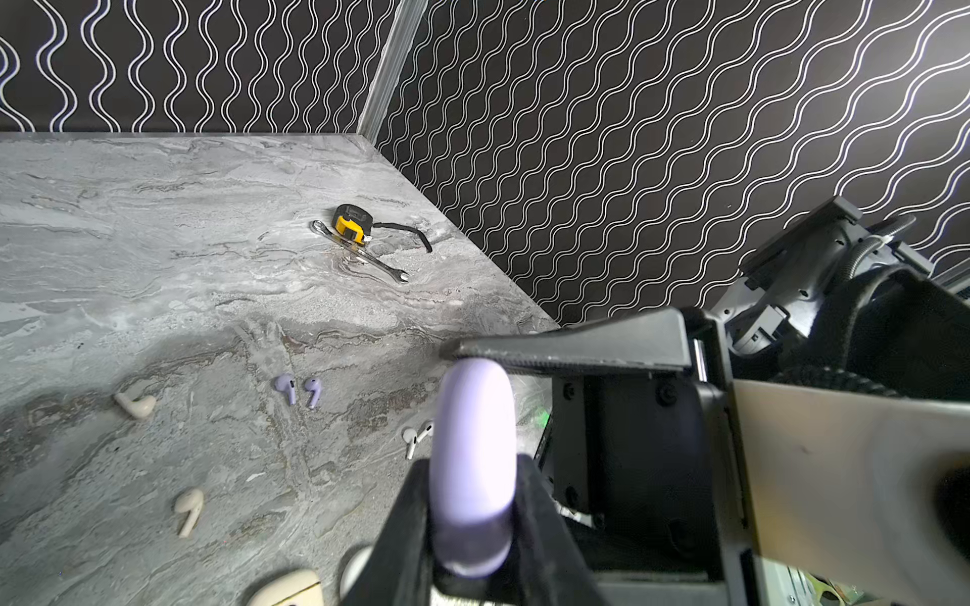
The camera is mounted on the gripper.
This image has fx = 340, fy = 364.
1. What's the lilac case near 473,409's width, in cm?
2.0 cm.
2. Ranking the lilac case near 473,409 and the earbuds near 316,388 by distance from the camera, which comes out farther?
The earbuds.
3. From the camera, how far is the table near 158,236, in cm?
40.8 cm.
